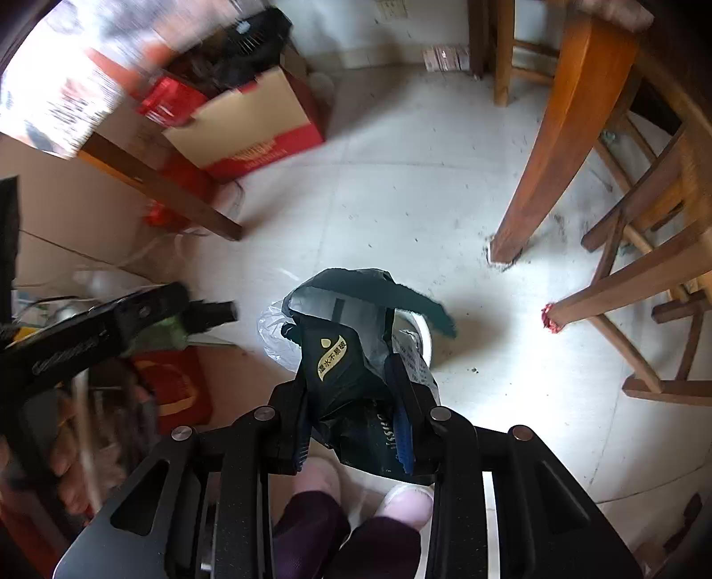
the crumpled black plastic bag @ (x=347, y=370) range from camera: 10.1 centimeters
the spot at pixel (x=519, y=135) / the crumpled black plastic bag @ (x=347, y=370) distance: 77.7 centimeters
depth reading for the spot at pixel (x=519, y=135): 53.5 centimeters
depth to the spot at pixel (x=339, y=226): 62.3 centimeters
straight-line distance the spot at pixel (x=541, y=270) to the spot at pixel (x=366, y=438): 56.0 centimeters
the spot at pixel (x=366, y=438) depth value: 9.4 centimeters
